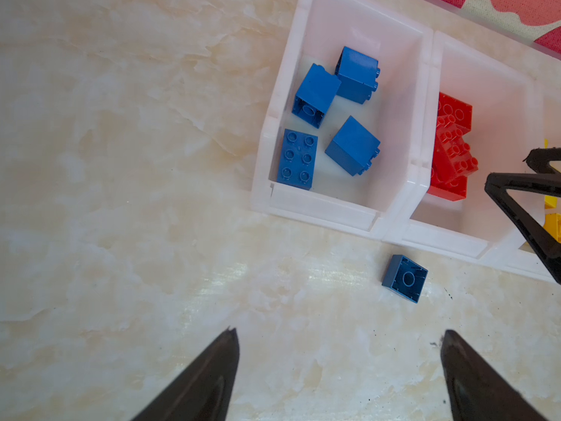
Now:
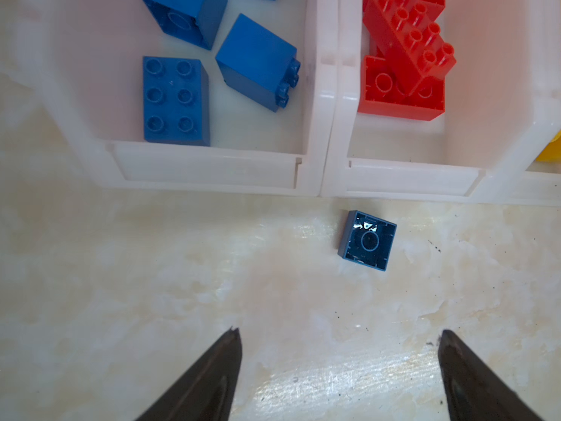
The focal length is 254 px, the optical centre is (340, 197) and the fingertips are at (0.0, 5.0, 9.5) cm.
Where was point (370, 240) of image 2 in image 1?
[409, 278]
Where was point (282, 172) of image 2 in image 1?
[365, 220]
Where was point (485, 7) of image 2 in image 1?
[497, 137]
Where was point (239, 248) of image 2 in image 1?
[314, 266]
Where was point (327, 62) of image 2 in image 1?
[413, 163]
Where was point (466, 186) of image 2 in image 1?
[478, 251]
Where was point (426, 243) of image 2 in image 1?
[442, 290]
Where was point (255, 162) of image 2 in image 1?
[351, 211]
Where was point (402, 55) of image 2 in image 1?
[444, 158]
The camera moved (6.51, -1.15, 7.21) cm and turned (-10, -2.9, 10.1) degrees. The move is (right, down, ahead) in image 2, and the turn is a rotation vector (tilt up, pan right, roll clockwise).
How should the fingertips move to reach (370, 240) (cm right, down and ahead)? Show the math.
In image 1: (409, 278)
Lens distortion: small
With the camera's turn undone = (409, 278) rotated by (10, 2.9, -10.1) degrees = (429, 218)
Disparity in x = 429 − 370 = 59 px
Pixels from centre = 429 − 340 = 89 px
Depth = (focal length × move right − pixels from centre × move ahead) ÷ disparity = (254 × 6.51 − 89 × 7.21) ÷ 59 = (1653.54 − 641.69) ÷ 59 = 1011.85 ÷ 59 = 17.2 cm
Right of the camera ≈ 2.0 cm
Down from the camera ≈ 2.7 cm
From the fingertips = (right, down, depth) − fingertips = (2.0, 2.7, 17.2) − (0.0, 5.0, 9.5) = (2.0, -2.3, 7.7) cm
Between the fingers? no
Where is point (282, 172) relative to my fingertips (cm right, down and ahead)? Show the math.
In image 1: (365, 220)
Lens distortion: small
With the camera's turn undone = (365, 220) rotated by (10, 2.9, -10.1) degrees = (378, 170)
Disparity in x = 378 − 282 = 96 px
Pixels from centre = 378 − 340 = 38 px
Depth = (focal length × move right − pixels from centre × move ahead) ÷ disparity = (254 × 6.51 − 38 × 7.21) ÷ 96 = (1653.54 − 273.98) ÷ 96 = 1379.56 ÷ 96 = 14.4 cm
Right of the camera = (x − centre x) × depth ÷ focal length = (282 − 340) × 14.4 ÷ 254 = -3.3 cm
Down from the camera = (y − centre y) × depth ÷ focal length = (172 − 197) × 14.4 ÷ 254 = -1.4 cm
From the fingertips = (right, down, depth) − fingertips = (-3.3, -1.4, 14.4) − (0.0, 5.0, 9.5) = (-3.3, -6.4, 4.9) cm
Between the fingers? no
